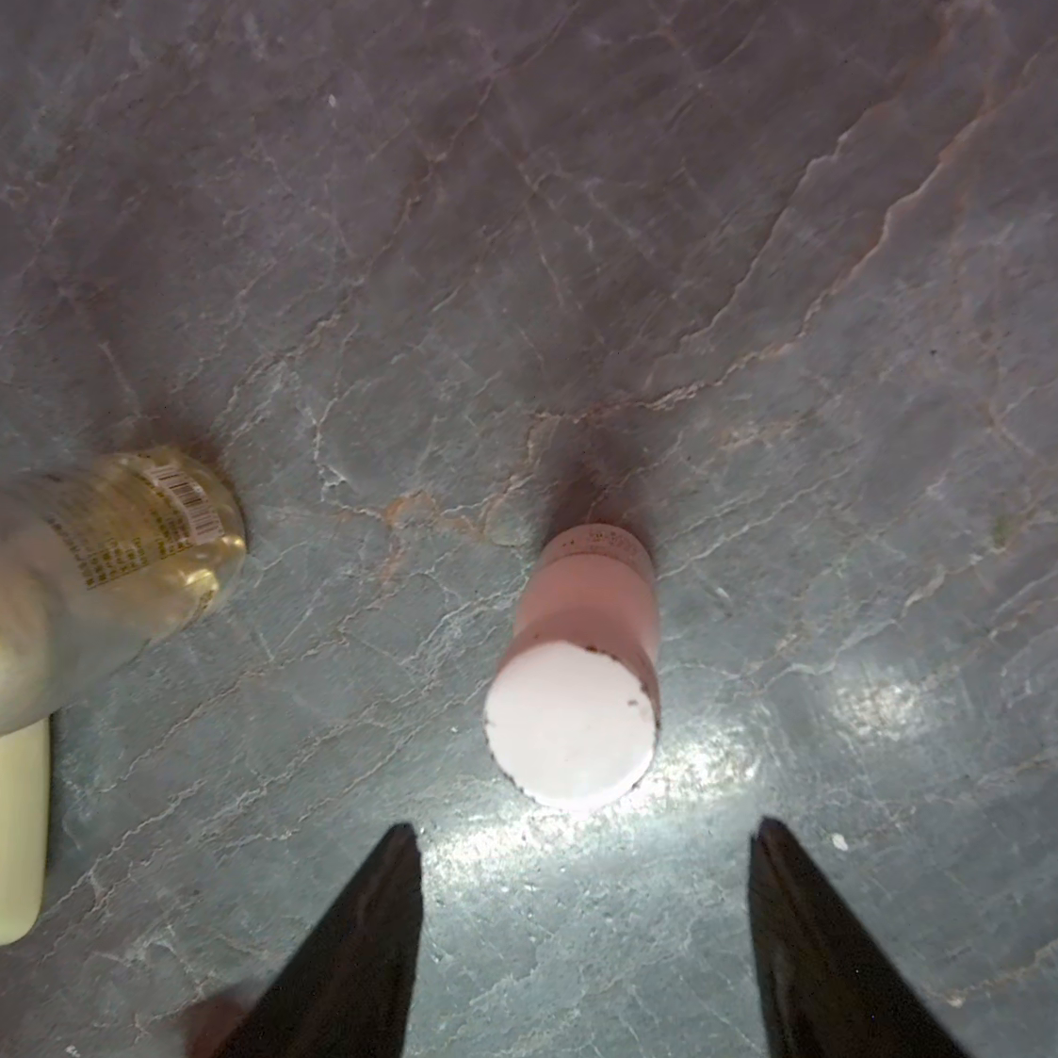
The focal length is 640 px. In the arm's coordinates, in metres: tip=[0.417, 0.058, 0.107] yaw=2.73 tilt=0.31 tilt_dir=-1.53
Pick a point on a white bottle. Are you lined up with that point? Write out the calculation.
White bottle: pixel (572, 693)
Spot straight below the gripper: (587, 778)
Gap right in the picture: about -0.002 m
Gap up in the picture: about 0.015 m
Picture right, in the arm's axes = (cos(yaw), sin(yaw)) = (cos(2.73), sin(2.73)) = (-0.916, 0.400)
Picture up, in the arm's axes = (-sin(yaw), cos(yaw)) = (-0.400, -0.916)
Move = gap right * picture right + gap up * picture up = -0.002 * (-0.916, 0.400) + 0.015 * (-0.400, -0.916) = (-0.004, -0.015) m
Goal = tip + move = (0.417, 0.058) + (-0.004, -0.015) = (0.413, 0.043) m
Distance to move = sqrt((-0.004)^2 + (-0.015)^2) = 0.016 m
Lined up (within 0.02 m)? 0.016 < 0.02, so yes
